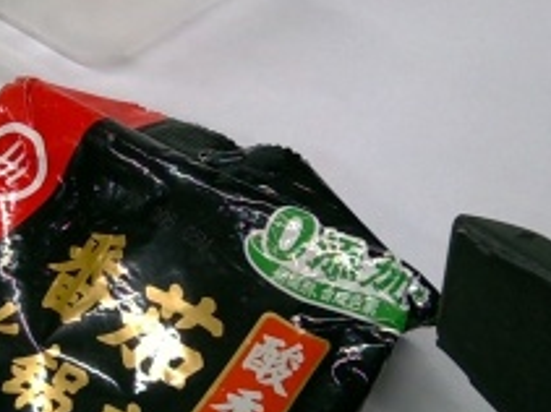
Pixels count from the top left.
Note to self: check how much farther the surface at (144, 152) is from the camera than the glossy red-and-black sauce packet at (157, 350). Use centimeters. Just the number.
2.8
